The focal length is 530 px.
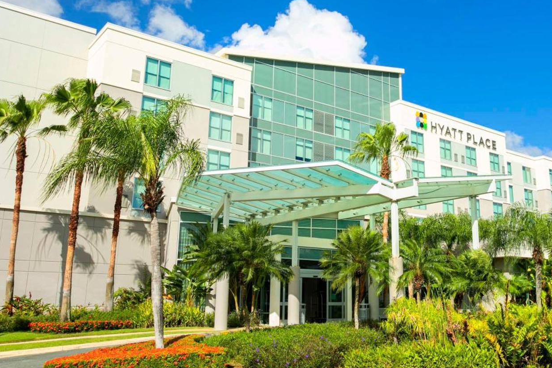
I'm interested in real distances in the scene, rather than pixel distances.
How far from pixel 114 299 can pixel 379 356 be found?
66.3 feet

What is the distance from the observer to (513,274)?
37.5 meters

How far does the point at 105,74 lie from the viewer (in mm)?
32833

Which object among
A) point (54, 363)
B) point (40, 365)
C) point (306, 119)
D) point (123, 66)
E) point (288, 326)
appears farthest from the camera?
point (306, 119)

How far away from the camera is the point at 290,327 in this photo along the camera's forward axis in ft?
66.7

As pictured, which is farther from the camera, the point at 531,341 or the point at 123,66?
the point at 123,66

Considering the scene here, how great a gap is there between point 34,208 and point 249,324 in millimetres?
14306

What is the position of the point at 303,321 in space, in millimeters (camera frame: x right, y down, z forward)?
(1543, 7377, 29145)

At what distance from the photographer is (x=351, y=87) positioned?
140ft

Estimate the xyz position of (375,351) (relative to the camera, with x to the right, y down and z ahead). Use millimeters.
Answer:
(2619, 4380, 13926)

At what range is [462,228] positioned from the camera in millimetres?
34968

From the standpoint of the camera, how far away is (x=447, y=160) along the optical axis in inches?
1806

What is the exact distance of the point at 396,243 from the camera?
21.3 m

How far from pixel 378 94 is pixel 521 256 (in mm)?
17062

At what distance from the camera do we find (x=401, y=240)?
78.1ft

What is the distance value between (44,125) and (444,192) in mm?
22746

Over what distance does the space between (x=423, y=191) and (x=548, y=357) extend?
1169 cm

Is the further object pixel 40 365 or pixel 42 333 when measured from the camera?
pixel 42 333

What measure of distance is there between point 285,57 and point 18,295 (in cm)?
2284

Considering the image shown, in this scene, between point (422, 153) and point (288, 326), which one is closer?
point (288, 326)

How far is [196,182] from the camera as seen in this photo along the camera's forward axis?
79.7ft

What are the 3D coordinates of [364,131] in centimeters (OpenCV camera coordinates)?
(714, -426, 4232)

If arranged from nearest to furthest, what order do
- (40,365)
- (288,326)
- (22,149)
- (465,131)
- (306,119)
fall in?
(40,365)
(288,326)
(22,149)
(306,119)
(465,131)
